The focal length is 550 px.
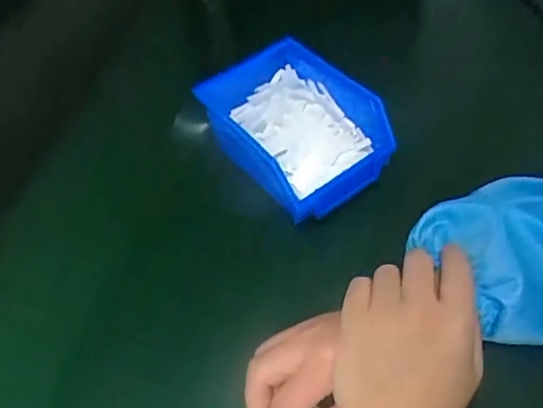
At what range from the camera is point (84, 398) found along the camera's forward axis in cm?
77.6

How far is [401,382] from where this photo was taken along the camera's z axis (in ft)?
1.021

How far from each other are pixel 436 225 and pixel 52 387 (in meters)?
0.621

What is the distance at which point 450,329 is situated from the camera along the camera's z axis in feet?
1.029

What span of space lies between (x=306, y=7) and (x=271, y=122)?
0.124 metres

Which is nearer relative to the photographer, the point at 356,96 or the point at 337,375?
the point at 337,375

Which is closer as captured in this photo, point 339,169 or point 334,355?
point 334,355

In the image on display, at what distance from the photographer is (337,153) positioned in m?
0.453

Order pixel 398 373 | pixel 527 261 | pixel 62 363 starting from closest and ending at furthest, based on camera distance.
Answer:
pixel 398 373, pixel 527 261, pixel 62 363

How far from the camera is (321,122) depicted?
462 millimetres

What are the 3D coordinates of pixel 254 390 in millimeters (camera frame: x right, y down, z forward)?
(-11, 116, 346)

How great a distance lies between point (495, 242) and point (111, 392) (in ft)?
2.038

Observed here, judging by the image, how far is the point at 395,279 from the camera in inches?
13.12

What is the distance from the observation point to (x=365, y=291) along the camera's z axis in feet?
1.080

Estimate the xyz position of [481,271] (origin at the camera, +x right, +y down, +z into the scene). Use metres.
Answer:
(0.131, 0.042, 0.345)

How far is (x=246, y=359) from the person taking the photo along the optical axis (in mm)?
798

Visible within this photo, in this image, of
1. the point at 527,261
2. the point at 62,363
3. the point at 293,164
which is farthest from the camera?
the point at 62,363

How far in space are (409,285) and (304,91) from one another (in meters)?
0.216

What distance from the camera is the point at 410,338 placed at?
31.0 cm

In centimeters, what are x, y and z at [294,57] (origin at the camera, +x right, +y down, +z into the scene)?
(2.1, -13.0, 49.1)

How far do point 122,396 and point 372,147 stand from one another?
550mm

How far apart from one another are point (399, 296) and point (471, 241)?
73 millimetres

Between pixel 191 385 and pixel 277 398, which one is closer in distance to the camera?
pixel 277 398
